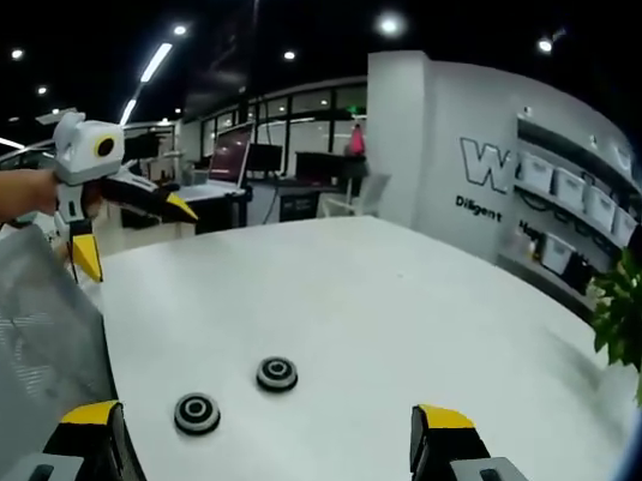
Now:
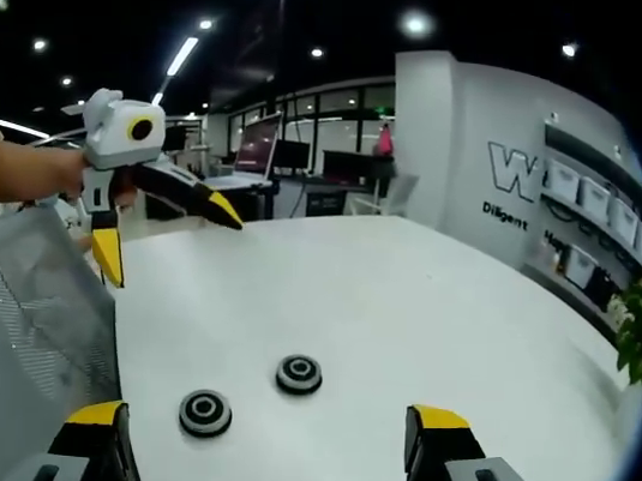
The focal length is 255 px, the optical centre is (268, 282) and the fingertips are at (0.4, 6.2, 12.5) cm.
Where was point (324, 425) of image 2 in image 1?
[305, 422]
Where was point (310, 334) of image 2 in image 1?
[285, 336]
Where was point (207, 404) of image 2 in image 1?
[198, 405]
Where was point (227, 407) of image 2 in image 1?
[216, 407]
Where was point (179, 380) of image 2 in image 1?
[168, 384]
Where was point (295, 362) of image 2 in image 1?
[273, 364]
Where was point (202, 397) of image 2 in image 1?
[193, 399]
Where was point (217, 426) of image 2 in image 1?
[208, 424]
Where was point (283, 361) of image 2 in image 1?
[262, 363]
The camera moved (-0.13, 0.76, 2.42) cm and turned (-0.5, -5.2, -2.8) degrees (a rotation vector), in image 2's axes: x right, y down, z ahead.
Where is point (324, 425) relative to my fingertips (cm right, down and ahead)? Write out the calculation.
Same point in image 1: (305, 422)
Lens distortion: too large to triangulate
Depth: about 19.3 cm
Right of the camera: about 4.9 cm
Down from the camera: about 12.5 cm
Offset = (right, down, depth) - fingertips = (4.9, 12.5, 19.3) - (0.4, 6.2, 12.5) = (4.5, 6.3, 6.8) cm
Would the fingertips close on that exact spot? no
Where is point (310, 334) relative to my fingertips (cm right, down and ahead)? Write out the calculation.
Same point in image 1: (285, 336)
Lens distortion: small
With the camera's turn undone = (285, 336) rotated by (0.5, 5.2, 2.8) degrees = (306, 336)
Shift in x = 306 - 310 = -4 px, too small to triangulate
Depth: about 30.5 cm
Right of the camera: about 5.2 cm
Down from the camera: about 6.4 cm
Offset = (right, down, depth) - fingertips = (5.2, 6.4, 30.5) - (0.4, 6.2, 12.5) = (4.8, 0.2, 18.0) cm
Would the fingertips close on that exact spot? no
